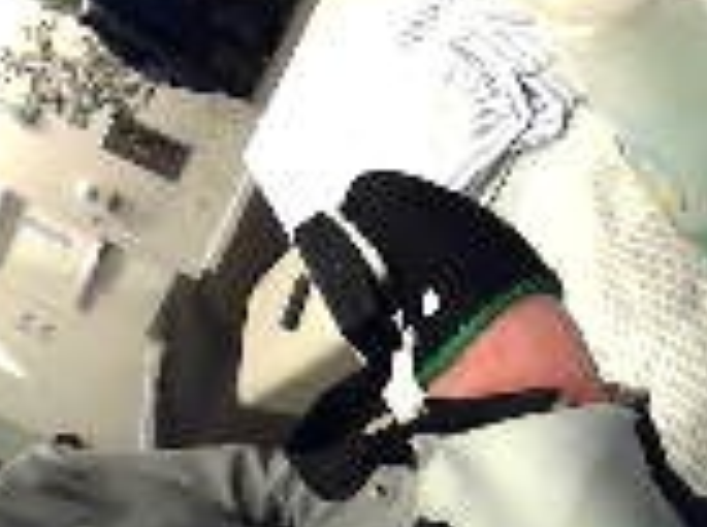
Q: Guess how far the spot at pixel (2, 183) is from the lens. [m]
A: around 2.52 metres
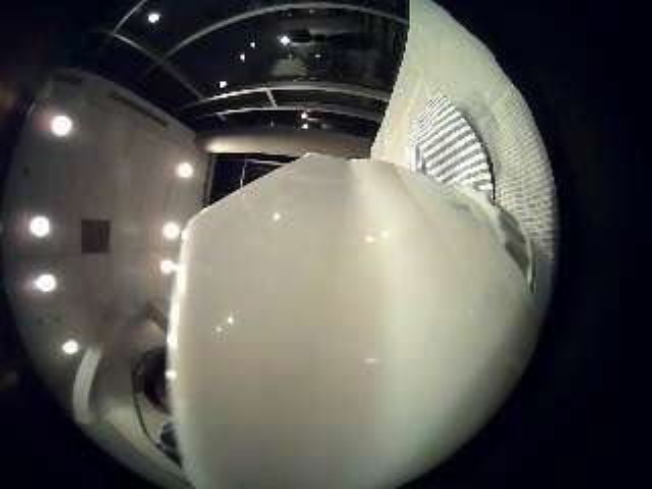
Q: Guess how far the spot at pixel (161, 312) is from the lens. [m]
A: around 2.83 metres
